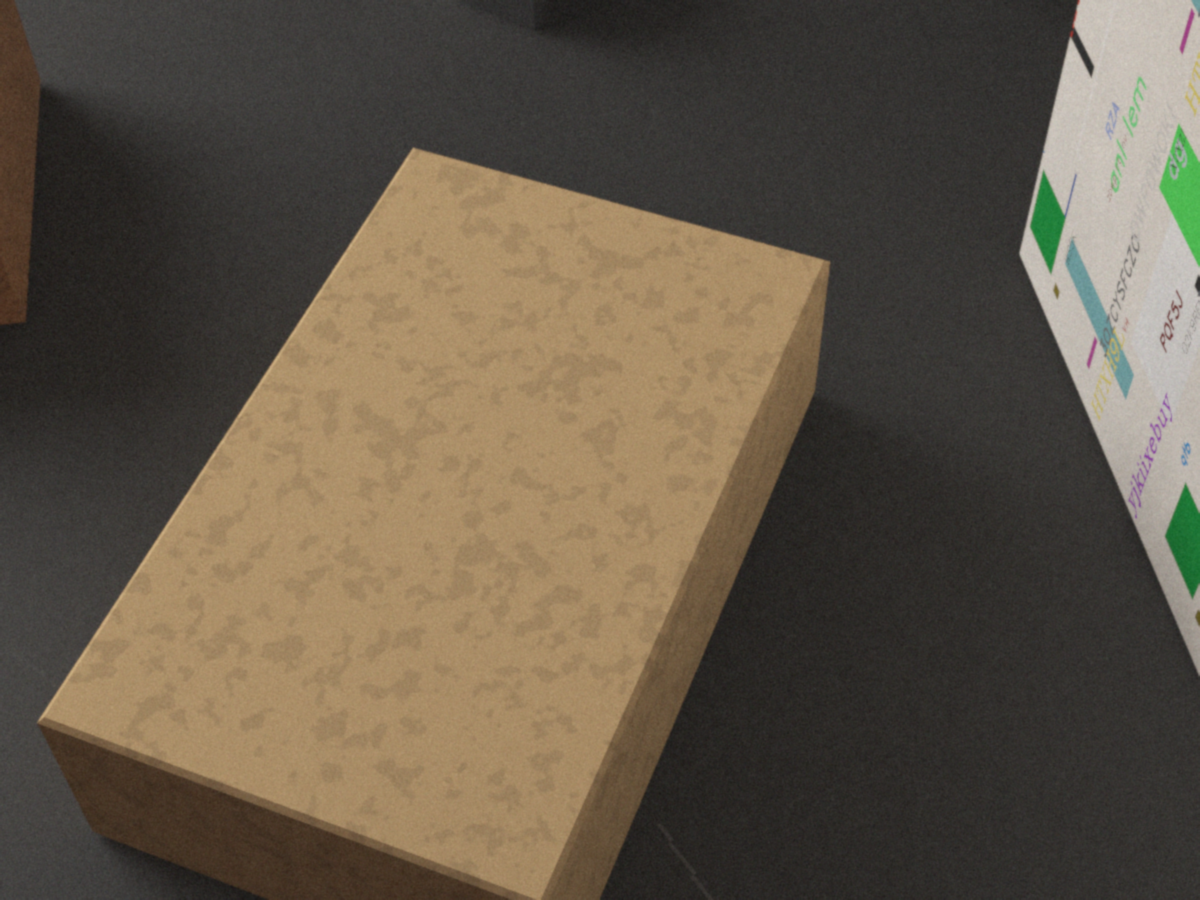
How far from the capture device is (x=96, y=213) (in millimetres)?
345

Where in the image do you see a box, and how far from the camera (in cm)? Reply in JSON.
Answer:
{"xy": [451, 553], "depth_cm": 25.8}

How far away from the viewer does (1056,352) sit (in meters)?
0.32

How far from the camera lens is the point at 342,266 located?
0.955 feet

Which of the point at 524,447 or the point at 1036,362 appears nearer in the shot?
the point at 524,447

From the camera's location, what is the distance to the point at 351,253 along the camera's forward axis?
293 mm

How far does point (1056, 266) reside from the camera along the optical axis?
0.32m

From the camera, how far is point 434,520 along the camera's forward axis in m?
0.26

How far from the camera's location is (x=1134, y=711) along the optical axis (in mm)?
279

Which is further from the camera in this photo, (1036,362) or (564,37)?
(564,37)

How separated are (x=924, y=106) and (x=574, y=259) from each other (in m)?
0.10

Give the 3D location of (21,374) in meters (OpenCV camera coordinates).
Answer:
(-0.099, -0.013, 0.322)

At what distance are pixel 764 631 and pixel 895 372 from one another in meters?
0.06

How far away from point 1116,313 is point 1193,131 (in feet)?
0.14

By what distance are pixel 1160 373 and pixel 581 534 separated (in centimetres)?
9.1

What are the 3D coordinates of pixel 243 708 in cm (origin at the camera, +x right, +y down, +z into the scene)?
(-4.6, 3.3, 24.4)

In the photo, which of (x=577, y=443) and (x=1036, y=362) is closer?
(x=577, y=443)

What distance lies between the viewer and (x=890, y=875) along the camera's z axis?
0.26 meters
